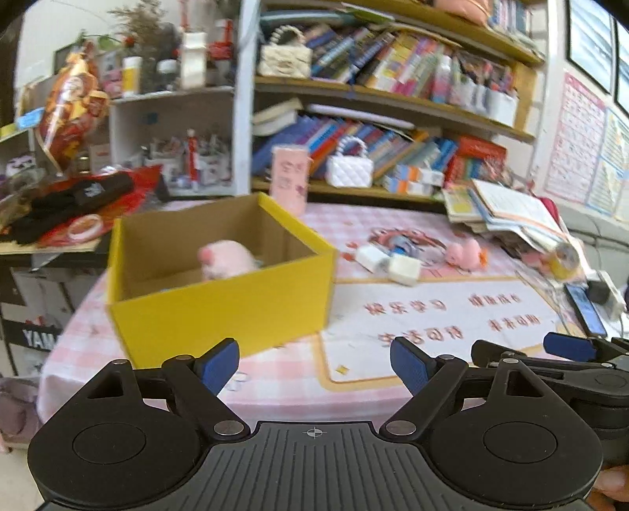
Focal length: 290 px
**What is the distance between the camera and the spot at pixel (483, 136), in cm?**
~94.3 centimeters

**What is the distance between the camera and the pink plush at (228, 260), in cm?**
~36.7 centimeters

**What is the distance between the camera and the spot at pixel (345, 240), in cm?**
~60.1 centimeters

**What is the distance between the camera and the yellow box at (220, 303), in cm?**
~26.3 centimeters

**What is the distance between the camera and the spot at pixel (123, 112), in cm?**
~65.3 centimeters

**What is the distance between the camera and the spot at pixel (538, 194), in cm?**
~114.8 centimeters

